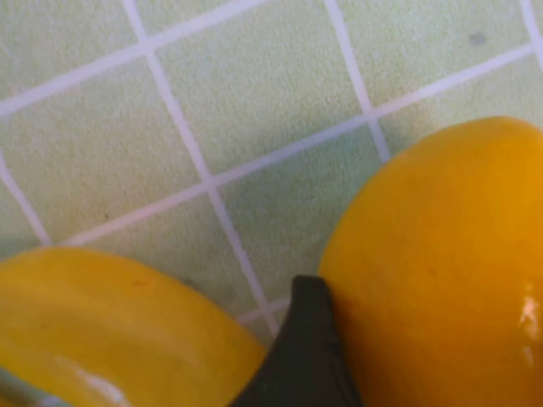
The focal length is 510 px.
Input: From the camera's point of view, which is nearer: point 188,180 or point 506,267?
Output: Point 506,267
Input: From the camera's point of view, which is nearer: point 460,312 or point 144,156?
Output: Point 460,312
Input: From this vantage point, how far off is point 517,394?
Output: 7.6 centimeters
